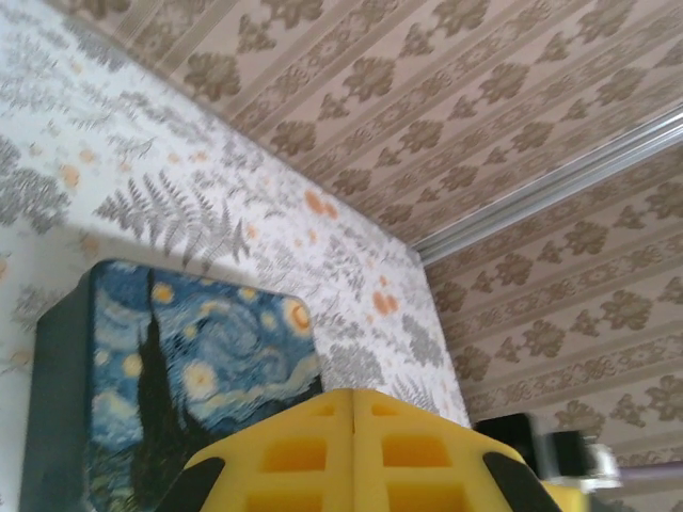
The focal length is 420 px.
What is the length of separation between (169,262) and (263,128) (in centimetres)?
29.2

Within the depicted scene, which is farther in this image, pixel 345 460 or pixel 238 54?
pixel 238 54

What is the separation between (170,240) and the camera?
36.3cm

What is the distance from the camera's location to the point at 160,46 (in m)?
0.458

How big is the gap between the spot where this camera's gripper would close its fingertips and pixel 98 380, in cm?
15.8

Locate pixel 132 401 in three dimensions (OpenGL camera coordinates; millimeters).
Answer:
(-104, -71, -203)

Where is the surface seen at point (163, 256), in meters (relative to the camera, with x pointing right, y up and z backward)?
(-0.153, 0.000, -0.351)

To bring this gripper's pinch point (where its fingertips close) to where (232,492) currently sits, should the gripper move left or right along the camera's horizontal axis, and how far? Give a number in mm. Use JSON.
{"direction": "left", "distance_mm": 17}

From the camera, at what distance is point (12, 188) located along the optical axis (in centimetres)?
27.5

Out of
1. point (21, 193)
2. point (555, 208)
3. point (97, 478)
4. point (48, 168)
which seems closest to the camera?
point (97, 478)

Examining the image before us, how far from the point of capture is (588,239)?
72.9cm

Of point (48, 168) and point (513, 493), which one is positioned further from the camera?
point (48, 168)

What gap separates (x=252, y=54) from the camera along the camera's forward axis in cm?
48.4

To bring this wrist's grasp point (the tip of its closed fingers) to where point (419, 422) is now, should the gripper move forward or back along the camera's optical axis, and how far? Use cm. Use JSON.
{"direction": "back", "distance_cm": 2.0}

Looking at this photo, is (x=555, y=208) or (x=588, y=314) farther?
(x=555, y=208)

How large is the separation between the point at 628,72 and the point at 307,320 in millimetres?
605

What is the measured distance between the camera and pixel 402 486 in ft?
0.191

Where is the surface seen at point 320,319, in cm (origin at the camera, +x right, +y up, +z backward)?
(-2.9, -7.4, -49.3)

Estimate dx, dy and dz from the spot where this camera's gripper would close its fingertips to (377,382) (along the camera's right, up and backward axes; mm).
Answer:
(39, -126, -435)

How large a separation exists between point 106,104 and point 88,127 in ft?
0.133

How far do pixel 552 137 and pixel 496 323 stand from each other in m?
0.345

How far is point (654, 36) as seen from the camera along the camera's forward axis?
1.827 ft

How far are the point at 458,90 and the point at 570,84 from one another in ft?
0.572

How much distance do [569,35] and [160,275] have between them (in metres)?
0.577

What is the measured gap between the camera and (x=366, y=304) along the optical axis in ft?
1.967

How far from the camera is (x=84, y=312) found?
208 millimetres

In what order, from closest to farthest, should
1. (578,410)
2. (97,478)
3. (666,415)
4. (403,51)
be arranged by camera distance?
1. (97,478)
2. (403,51)
3. (666,415)
4. (578,410)
